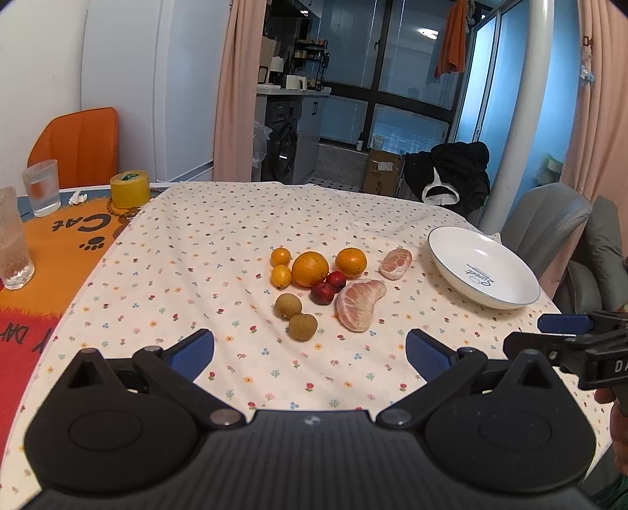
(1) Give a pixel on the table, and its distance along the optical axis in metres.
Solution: (236,235), 0.418m
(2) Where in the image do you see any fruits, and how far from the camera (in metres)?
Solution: (314,283), 0.338m
